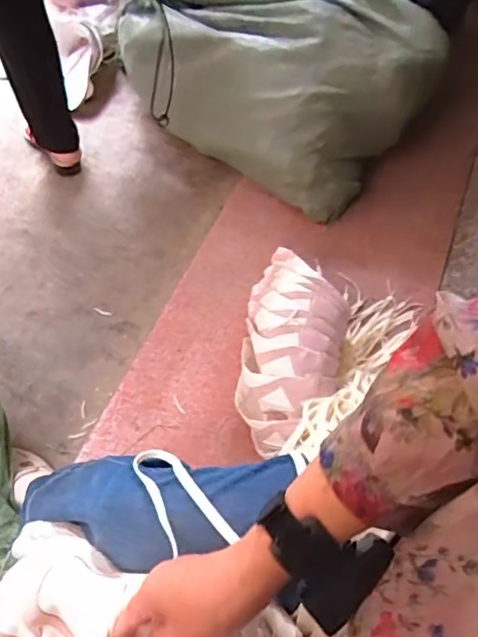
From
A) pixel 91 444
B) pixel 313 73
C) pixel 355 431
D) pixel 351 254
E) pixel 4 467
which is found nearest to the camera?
pixel 355 431

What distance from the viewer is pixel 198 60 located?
1122 millimetres

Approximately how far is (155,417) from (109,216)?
52.1cm

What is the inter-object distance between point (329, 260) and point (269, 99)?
35.5cm

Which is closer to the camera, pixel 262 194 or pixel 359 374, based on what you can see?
pixel 359 374

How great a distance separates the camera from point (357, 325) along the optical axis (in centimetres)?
107.6

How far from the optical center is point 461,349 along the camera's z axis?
0.30 meters

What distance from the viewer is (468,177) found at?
1.31 meters

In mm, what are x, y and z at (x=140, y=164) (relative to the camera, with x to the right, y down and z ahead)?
(-248, -385, 1340)

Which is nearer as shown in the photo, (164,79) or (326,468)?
(326,468)

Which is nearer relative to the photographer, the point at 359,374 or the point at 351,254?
the point at 359,374

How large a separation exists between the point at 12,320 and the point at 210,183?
566 mm

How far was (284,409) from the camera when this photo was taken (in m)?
0.86

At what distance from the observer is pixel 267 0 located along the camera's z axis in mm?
1149

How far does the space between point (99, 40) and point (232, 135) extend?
2.055 ft

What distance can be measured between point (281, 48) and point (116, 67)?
663 mm

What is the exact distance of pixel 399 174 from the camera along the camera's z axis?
4.085 ft

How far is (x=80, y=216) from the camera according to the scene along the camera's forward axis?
122.0 cm

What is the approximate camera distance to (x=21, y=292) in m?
1.10

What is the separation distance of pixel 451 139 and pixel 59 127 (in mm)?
909

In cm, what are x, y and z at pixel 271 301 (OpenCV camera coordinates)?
(5.5, -2.9, 93.7)

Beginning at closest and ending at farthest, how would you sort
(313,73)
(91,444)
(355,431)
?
1. (355,431)
2. (91,444)
3. (313,73)

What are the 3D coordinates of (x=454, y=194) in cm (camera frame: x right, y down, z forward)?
(51.1, -29.4, 130.0)
